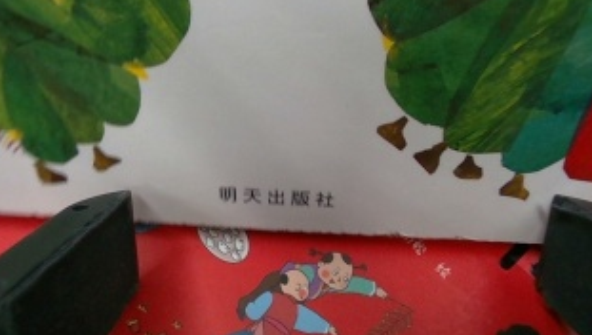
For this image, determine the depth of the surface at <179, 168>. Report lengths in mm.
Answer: 82
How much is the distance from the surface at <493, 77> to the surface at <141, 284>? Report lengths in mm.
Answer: 85
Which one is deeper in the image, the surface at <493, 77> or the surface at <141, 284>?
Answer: surface at <141, 284>
